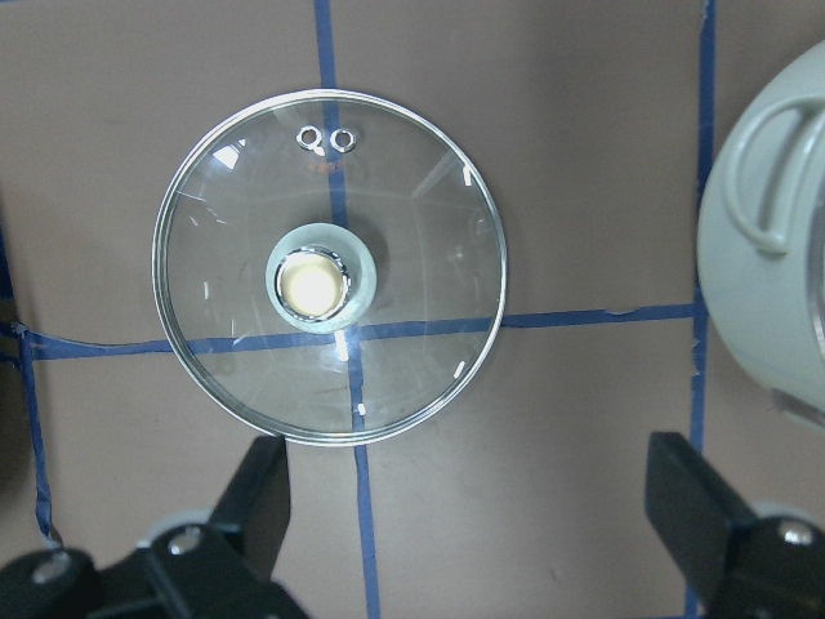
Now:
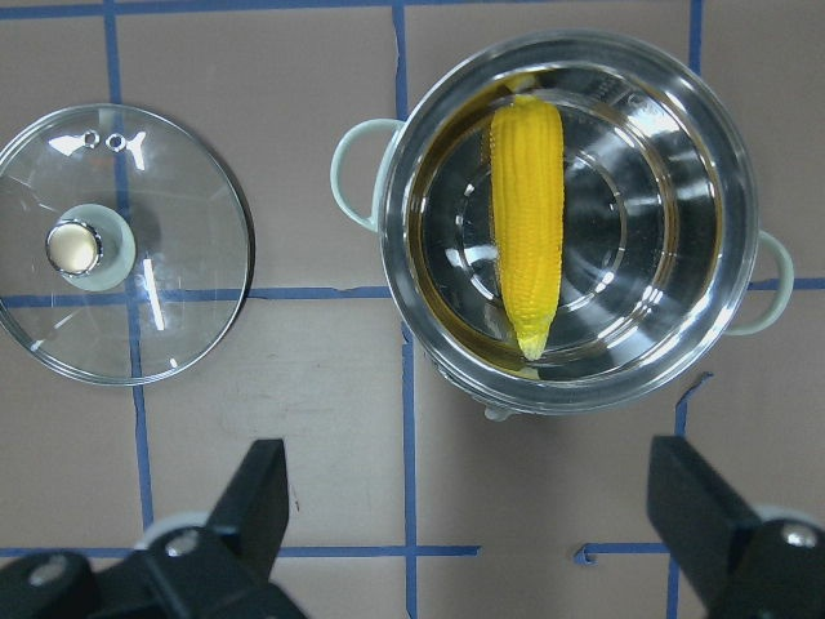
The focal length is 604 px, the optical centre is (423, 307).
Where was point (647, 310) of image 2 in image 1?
out of view
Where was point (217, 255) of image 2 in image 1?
[460, 277]
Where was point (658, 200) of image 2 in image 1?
out of view
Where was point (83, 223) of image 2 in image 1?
[322, 252]
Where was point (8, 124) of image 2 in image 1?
[189, 121]
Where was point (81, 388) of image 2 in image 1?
[290, 448]
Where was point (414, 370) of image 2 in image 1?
[707, 409]
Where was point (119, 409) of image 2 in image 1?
[337, 471]
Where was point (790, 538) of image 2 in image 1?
on the gripper
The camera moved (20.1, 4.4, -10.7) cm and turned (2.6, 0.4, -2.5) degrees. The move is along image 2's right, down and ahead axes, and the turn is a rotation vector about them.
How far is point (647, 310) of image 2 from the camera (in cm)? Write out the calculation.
In image 1: out of view, so can't triangulate
Depth ≈ 44.2 cm
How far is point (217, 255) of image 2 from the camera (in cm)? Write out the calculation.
In image 1: (460, 277)
Lens distortion: small
Corrected for the turn = (460, 277) rotated by (-2.6, -0.4, 2.5) degrees = (456, 306)
Shift in x = 456 - 217 = 239 px
Pixels from centre = 456 - 423 = 33 px
Depth = (focal length · move right - pixels from centre · move ahead) / shift = (604 · 20.1 - 33 · (-10.7)) / 239 = (12140.4 - (-353.1)) / 239 = 12493.5 / 239 = 52.3 cm
